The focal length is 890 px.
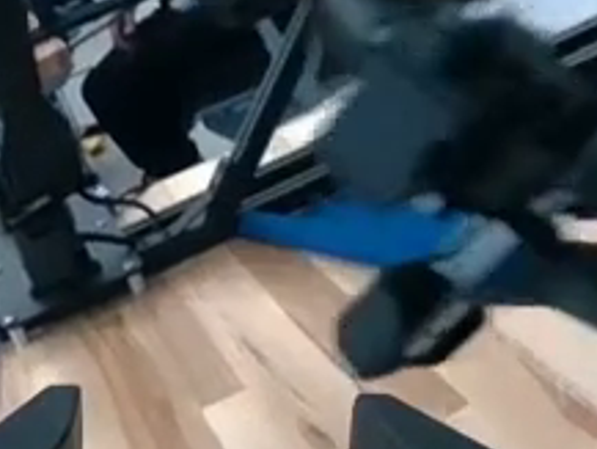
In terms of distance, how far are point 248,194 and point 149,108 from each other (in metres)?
1.593

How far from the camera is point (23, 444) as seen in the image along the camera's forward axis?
0.084 meters

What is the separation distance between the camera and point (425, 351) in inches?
14.07

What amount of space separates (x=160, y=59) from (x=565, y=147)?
2.025 meters

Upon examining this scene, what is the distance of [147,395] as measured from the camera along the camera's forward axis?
1.956 ft

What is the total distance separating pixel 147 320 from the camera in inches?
26.89

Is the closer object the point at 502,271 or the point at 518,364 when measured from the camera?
the point at 502,271

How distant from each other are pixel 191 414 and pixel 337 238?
0.202 meters

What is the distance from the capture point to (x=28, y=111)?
64.6 cm

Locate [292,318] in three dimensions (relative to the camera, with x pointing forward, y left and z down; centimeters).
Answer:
(63.6, 0.6, 6.7)

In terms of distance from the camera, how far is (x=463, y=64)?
283 mm

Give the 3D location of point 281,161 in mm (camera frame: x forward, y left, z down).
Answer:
(811, 18, -56)

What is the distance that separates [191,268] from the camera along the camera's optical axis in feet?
2.440

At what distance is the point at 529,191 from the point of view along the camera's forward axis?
0.975 feet

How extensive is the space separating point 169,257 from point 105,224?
67 millimetres

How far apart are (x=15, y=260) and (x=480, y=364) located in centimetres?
43.5

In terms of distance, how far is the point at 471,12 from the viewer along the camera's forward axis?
315mm

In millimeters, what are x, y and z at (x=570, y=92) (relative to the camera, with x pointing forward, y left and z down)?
(297, -82, -40)

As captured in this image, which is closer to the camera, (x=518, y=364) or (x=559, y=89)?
(x=559, y=89)

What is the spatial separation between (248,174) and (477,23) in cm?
46.4
